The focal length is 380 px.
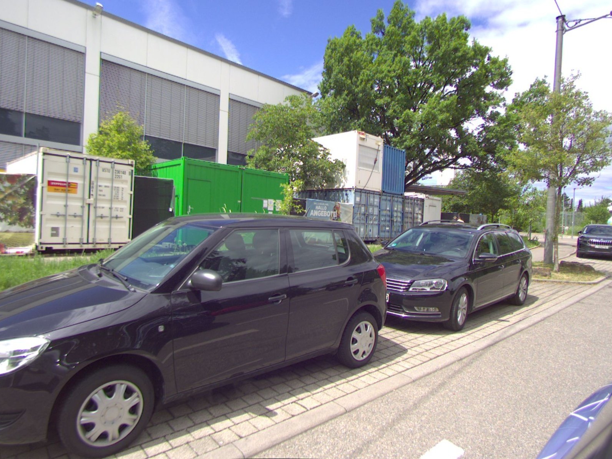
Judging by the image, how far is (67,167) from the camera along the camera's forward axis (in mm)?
9772

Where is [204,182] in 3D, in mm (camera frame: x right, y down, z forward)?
(-3507, -1573, 12878)

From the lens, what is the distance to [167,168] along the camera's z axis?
13.1 metres

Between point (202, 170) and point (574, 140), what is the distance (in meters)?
11.5

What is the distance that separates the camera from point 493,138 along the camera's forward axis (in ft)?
88.0

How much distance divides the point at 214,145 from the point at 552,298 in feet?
65.7

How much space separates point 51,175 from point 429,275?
9.65 m

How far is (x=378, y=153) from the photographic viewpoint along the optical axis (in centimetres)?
2061

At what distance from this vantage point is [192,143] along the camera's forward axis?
74.8 feet

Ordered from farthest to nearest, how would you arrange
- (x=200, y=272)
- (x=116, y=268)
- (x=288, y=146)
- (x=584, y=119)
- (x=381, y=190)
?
(x=381, y=190) → (x=288, y=146) → (x=584, y=119) → (x=200, y=272) → (x=116, y=268)

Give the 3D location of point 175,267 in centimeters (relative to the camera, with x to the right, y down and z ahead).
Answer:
(-140, 40, 399)

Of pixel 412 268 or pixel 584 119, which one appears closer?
pixel 412 268

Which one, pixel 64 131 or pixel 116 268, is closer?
pixel 116 268

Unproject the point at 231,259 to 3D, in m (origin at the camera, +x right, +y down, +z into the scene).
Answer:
(-0.81, 0.31, 4.03)

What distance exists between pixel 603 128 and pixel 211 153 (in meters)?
19.0

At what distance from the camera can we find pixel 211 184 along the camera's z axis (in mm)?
13095

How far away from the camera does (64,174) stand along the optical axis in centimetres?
979

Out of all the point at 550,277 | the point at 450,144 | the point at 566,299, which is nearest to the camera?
the point at 566,299

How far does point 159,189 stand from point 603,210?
3130 inches

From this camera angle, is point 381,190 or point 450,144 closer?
point 381,190

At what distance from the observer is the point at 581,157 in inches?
458

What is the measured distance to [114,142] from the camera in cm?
1284

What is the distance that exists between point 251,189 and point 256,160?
4936mm
